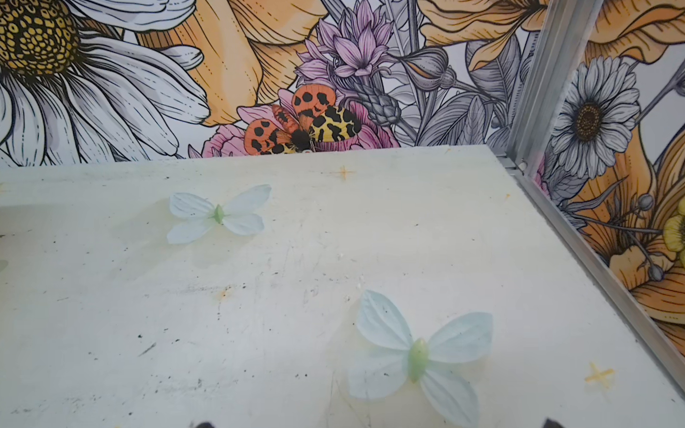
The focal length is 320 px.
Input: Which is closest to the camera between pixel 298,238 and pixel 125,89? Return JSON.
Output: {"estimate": "pixel 298,238"}
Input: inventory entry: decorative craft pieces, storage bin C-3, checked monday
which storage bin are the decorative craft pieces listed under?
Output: they're listed under bin C-3.
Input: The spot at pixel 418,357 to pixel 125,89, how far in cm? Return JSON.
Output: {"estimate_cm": 42.2}
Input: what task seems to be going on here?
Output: it's not clear, but it could be picking up or arranging the pale winged decorations on the white surface.
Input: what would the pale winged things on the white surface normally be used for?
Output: decoration
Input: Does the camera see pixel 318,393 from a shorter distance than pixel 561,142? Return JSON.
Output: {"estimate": true}
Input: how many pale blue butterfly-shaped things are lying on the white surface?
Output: there are two of them.
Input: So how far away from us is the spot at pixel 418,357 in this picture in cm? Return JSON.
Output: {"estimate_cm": 21.3}
